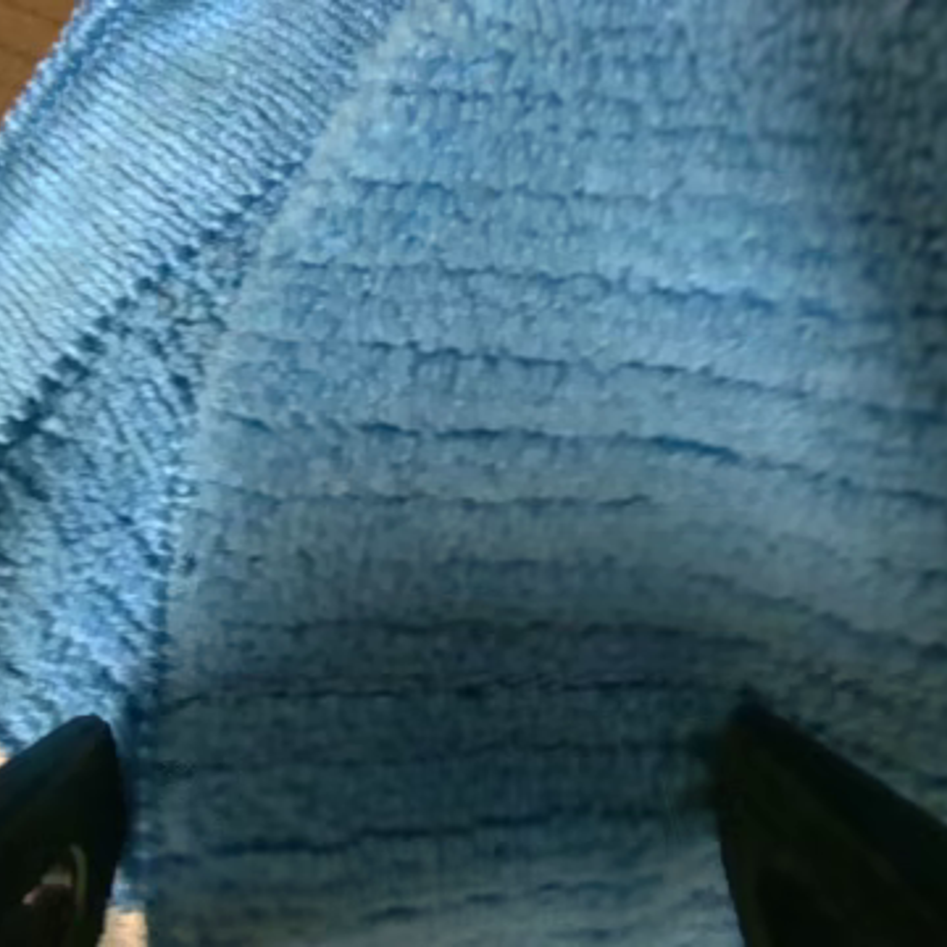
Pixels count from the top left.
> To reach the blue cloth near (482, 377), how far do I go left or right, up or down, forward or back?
9 millimeters to the right, 42 millimeters up, 15 millimeters forward
